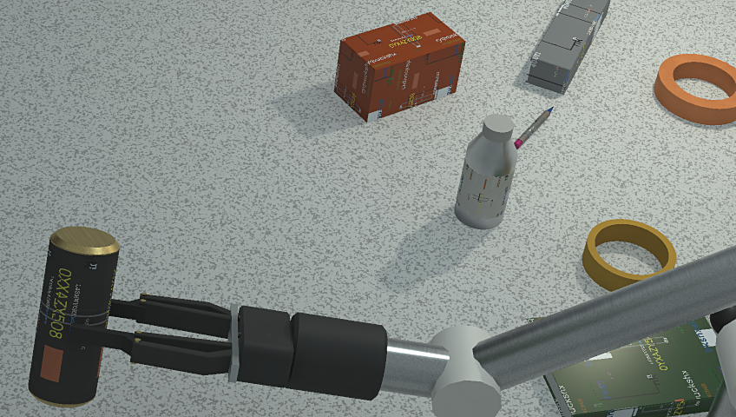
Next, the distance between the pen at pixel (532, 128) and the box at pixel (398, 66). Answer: 0.17m
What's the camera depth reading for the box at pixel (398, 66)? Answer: 1.61m
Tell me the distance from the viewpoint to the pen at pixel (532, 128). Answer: 1.66m
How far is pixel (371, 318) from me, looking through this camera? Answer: 1.41m
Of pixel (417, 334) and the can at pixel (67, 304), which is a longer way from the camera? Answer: pixel (417, 334)
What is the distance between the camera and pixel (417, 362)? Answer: 1.17m
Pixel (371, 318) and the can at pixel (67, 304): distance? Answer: 0.37m
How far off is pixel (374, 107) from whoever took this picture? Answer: 1.63m
